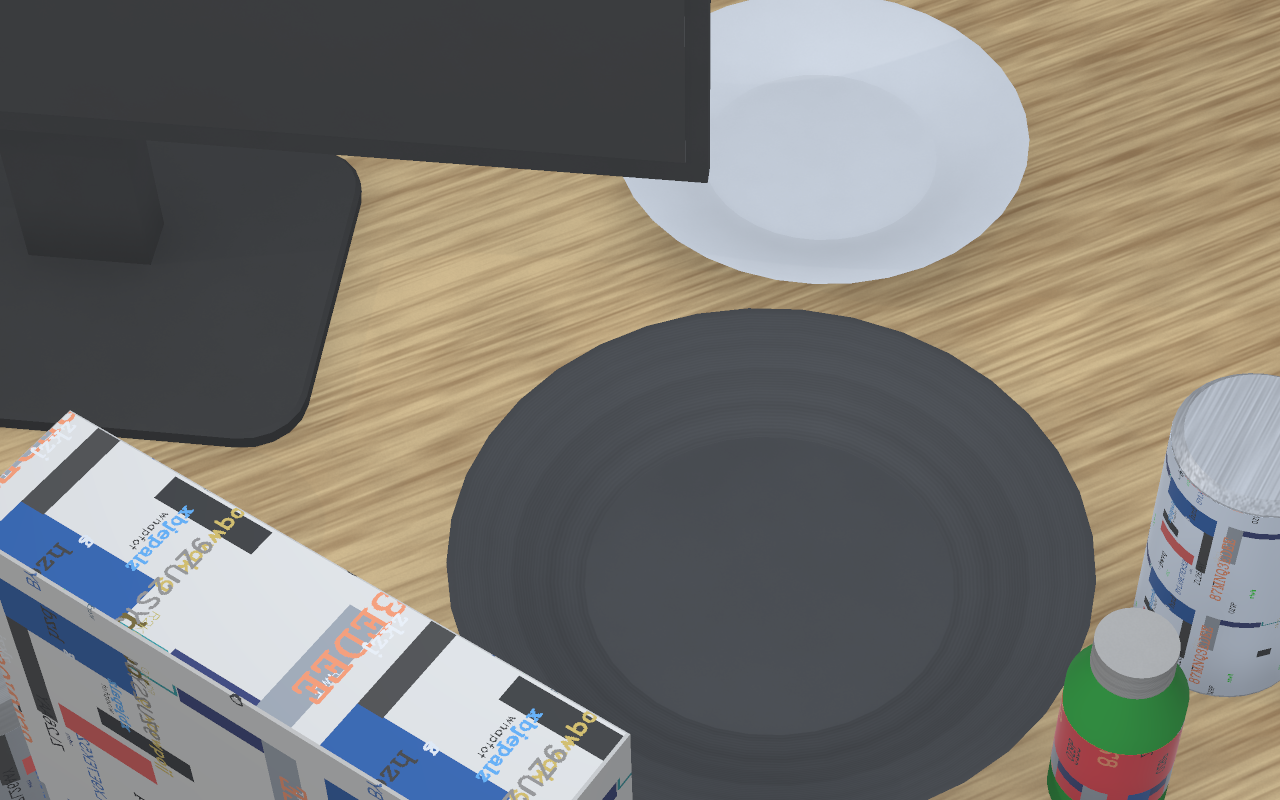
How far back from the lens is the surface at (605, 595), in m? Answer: approx. 1.070 meters
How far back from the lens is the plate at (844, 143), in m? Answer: approx. 1.230 meters
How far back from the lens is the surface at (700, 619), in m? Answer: approx. 1.062 meters
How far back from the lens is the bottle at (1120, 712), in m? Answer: approx. 0.948 meters
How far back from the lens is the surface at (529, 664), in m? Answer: approx. 1.035 meters
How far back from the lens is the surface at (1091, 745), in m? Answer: approx. 0.962 meters
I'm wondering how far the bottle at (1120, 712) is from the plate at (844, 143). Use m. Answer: approx. 0.370 meters
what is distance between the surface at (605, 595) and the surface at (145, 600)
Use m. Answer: approx. 0.362 meters
